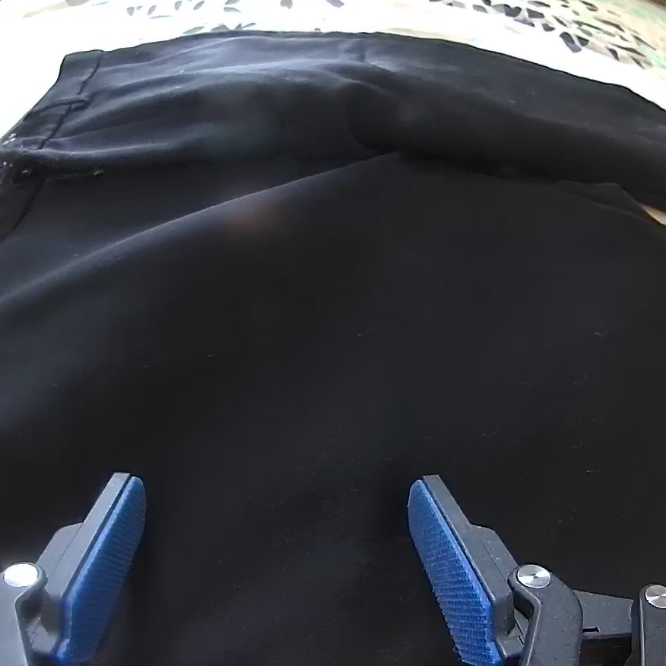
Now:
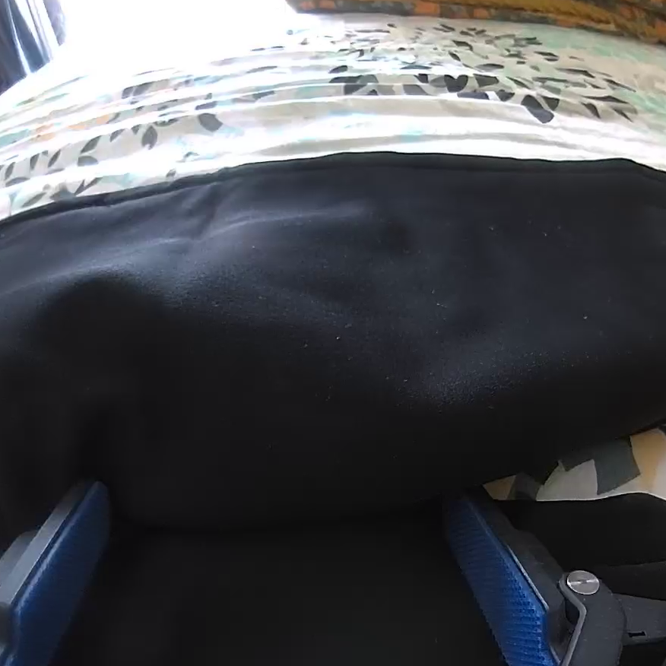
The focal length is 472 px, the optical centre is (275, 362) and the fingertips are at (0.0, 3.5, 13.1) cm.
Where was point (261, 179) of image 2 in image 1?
[393, 43]
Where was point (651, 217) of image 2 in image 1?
[635, 120]
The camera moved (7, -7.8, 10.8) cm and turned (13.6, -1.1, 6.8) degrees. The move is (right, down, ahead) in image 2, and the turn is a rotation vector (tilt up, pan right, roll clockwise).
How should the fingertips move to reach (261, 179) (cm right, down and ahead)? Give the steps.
Match in image 1: (393, 43)
Lens distortion: too large to triangulate
Depth by eye: about 20.5 cm
Right of the camera: about -0.6 cm
Down from the camera: about -8.4 cm
Offset = (right, down, depth) - fingertips = (-0.6, -8.4, 20.5) - (0.0, 3.5, 13.1) = (-0.6, -11.9, 7.4) cm
Would the fingertips close on that exact spot? no
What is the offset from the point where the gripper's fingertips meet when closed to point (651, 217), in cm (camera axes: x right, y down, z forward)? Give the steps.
Match in image 1: (635, 120)
Lens distortion: too large to triangulate
Depth by eye: about 15.2 cm
Right of the camera: about 16.6 cm
Down from the camera: about -6.4 cm
Offset = (right, down, depth) - fingertips = (16.6, -6.4, 15.2) - (0.0, 3.5, 13.1) = (16.6, -9.9, 2.1) cm
Would the fingertips close on that exact spot? no
